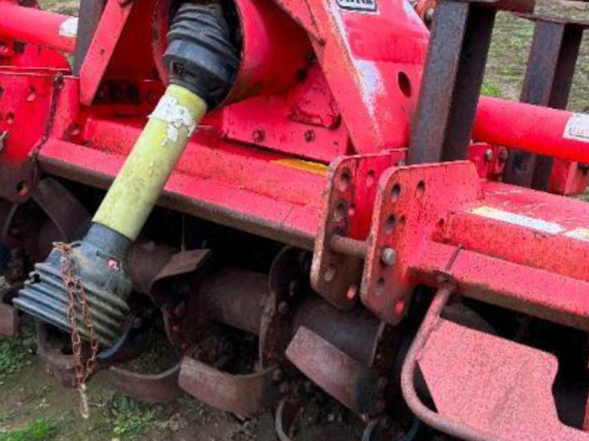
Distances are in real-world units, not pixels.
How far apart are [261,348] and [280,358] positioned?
9 centimetres

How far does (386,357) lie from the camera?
101 inches

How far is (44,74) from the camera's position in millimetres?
2952

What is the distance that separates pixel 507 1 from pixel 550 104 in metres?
0.93

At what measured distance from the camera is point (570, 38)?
320cm

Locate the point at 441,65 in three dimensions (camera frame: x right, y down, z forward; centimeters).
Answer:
(36, -38, 253)

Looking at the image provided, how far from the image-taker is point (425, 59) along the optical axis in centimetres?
268

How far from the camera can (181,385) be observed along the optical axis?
9.13 feet

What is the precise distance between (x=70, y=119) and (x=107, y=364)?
721 millimetres

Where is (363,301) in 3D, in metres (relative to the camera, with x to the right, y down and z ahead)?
(0.15, 0.17, 2.21)

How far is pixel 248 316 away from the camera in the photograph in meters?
2.88

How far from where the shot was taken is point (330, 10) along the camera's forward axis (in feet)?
8.53

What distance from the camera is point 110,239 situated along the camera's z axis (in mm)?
2322

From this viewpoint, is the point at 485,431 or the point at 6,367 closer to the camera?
the point at 485,431

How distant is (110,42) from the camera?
301 centimetres

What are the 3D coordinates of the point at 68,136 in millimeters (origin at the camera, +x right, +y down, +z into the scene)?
(-644, -240, 3008)

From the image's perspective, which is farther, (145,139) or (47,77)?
(47,77)

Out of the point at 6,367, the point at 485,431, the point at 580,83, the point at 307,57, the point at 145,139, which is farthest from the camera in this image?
the point at 580,83

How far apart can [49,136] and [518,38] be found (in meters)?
4.66

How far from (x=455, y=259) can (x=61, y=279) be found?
85cm

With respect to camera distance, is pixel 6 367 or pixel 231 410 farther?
pixel 6 367

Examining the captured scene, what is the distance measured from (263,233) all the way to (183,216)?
54 cm

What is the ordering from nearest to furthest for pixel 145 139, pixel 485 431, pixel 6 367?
pixel 485 431 → pixel 145 139 → pixel 6 367
